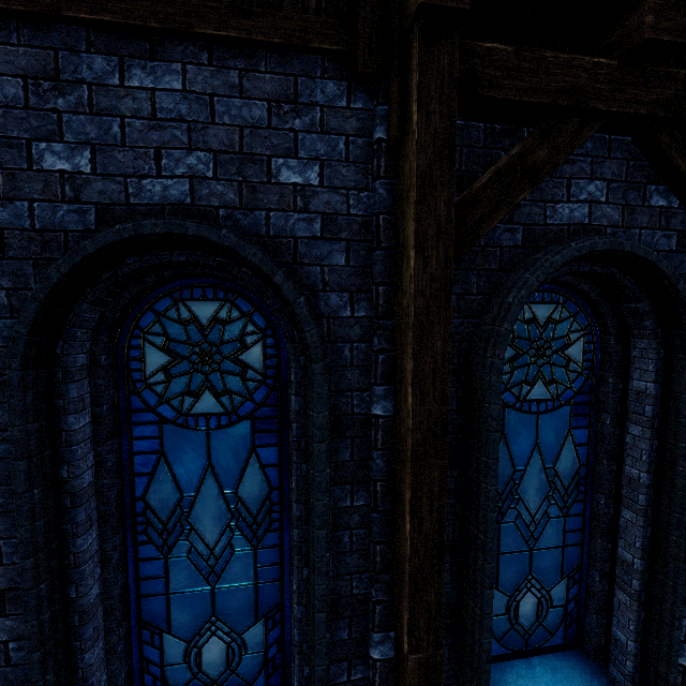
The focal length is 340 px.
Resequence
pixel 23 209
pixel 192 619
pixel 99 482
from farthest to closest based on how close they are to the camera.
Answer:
pixel 192 619 → pixel 99 482 → pixel 23 209

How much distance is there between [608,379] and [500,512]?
1.63 metres

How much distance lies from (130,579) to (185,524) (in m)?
0.61

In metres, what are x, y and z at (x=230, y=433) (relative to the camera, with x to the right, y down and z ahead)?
(-0.92, 0.74, 2.82)

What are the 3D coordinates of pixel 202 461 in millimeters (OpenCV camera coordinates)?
(-1151, 967, 2801)

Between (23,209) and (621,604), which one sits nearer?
(23,209)

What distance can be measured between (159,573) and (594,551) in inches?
161

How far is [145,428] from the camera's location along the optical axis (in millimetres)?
2709

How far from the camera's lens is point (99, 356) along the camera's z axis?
2514mm

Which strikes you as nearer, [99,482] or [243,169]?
[243,169]

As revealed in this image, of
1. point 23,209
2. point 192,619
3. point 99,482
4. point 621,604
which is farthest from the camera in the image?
point 621,604

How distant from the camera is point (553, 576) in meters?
3.45

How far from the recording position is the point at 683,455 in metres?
2.78

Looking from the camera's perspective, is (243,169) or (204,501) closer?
(243,169)

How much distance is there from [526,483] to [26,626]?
3.89 m

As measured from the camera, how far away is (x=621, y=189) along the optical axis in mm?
2768

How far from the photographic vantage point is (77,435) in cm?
224

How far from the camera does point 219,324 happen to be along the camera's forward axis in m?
2.74

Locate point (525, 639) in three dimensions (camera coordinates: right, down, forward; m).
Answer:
(1.84, 2.98, 3.45)

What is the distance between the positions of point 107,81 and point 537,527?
4974mm

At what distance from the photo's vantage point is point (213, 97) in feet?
7.33

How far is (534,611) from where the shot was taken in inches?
135

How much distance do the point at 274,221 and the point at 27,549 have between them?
250cm
